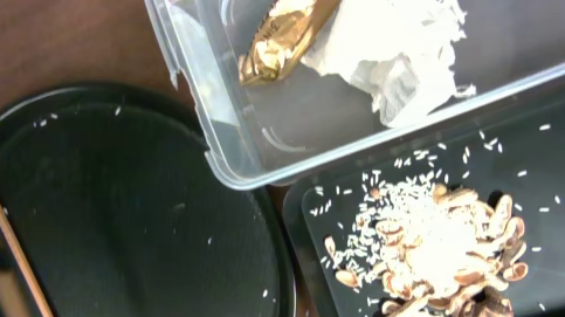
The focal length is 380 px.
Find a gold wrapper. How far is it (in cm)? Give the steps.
Pixel: (296, 18)
Edges: (262, 23), (304, 52)
Apparent span = sqrt((304 - 262)^2 + (52 - 23)^2) = 51 px
Actual span ≈ 3.8 cm
Distance from the camera = focal length * actual span / apparent span = 380 * 3.8 / 51 = 28.3 cm
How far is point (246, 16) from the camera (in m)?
0.312
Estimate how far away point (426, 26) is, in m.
0.245
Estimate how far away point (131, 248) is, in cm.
35.0
